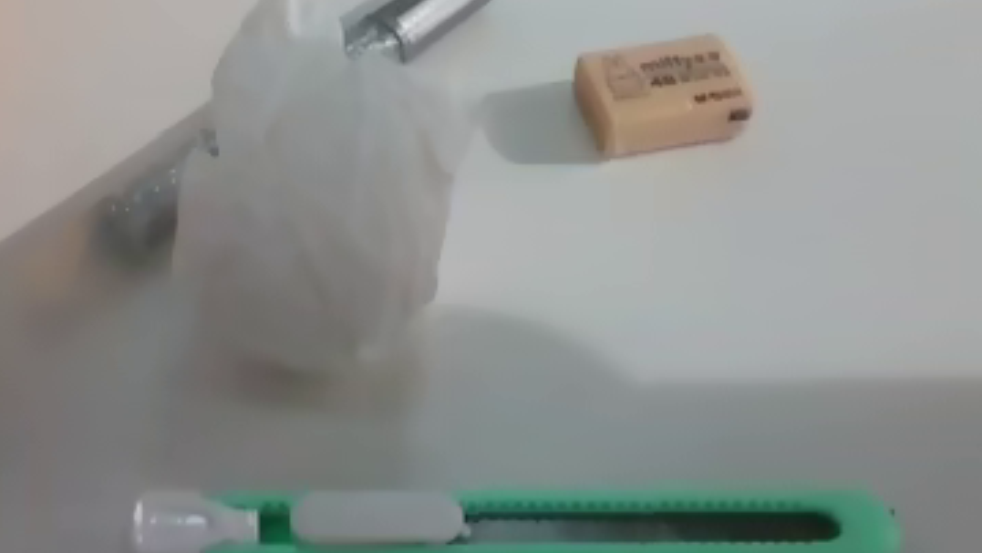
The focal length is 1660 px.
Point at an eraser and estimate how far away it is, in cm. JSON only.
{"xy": [646, 97], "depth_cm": 34.7}
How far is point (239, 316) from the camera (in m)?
0.302
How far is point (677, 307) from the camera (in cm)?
32.3
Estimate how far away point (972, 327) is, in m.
0.320
